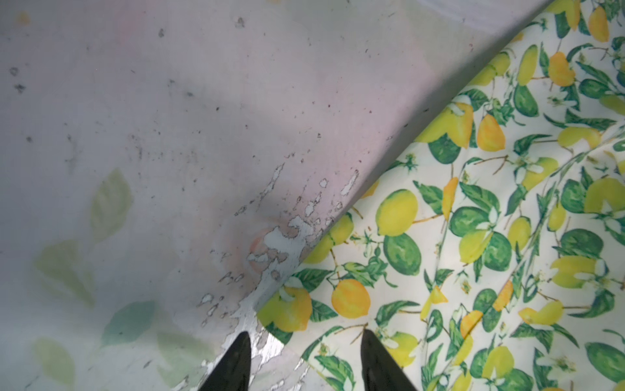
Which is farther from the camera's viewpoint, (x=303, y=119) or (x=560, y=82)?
(x=560, y=82)

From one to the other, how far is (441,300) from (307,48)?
6.33 inches

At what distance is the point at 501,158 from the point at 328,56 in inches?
5.04

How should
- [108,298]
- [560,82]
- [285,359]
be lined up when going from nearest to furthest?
[108,298] < [285,359] < [560,82]

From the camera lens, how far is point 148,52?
0.100 m

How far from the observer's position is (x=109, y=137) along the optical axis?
0.099m

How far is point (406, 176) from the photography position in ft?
0.407

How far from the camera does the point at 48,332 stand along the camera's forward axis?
0.321ft

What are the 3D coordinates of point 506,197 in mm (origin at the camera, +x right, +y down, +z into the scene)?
(134, -4, 146)

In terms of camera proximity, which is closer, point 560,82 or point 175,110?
point 175,110

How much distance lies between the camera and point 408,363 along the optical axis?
0.130 metres

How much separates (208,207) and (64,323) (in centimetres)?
7.9

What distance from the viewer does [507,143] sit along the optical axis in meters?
0.144

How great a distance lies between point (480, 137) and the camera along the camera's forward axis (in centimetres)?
13.7

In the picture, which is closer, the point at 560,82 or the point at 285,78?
the point at 285,78

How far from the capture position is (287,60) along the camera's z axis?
4.52 inches

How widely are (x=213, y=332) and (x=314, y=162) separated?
0.323 feet

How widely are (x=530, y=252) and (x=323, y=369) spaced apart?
17.1cm

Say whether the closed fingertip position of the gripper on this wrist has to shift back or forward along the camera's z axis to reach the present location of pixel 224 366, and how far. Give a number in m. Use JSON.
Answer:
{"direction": "back", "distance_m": 0.023}

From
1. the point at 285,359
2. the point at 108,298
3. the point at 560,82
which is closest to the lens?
the point at 108,298

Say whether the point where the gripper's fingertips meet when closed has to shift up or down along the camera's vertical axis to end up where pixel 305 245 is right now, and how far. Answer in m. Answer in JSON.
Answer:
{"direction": "up", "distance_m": 0.029}

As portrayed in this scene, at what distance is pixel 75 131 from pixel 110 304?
2.94 inches

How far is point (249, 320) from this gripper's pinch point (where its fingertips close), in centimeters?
3.8

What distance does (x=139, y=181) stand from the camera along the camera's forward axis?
103 millimetres

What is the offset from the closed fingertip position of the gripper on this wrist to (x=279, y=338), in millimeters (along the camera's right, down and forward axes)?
(-14, 13, 17)

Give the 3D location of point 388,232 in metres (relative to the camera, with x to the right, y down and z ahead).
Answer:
(0.046, 0.015, 0.124)

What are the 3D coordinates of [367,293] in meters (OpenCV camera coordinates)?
(0.034, 0.047, 0.123)
